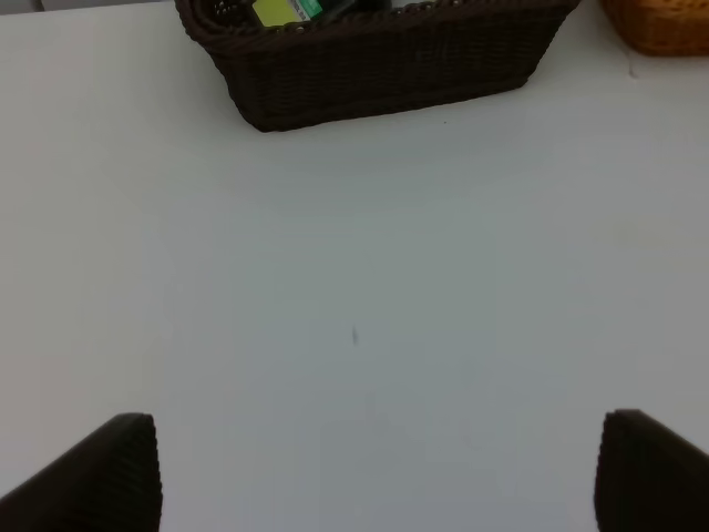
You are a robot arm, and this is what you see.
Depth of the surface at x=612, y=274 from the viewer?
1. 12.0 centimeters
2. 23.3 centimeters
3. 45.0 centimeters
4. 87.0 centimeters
3.

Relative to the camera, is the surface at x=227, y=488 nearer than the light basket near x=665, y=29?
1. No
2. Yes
2.

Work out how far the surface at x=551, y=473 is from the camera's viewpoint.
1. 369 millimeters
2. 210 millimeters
1.

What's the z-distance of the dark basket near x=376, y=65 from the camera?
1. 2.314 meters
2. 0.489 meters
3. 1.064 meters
2.

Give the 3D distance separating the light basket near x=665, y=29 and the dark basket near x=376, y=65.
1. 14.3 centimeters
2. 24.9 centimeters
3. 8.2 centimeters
2.

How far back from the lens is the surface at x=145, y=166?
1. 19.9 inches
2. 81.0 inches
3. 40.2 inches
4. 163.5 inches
1.

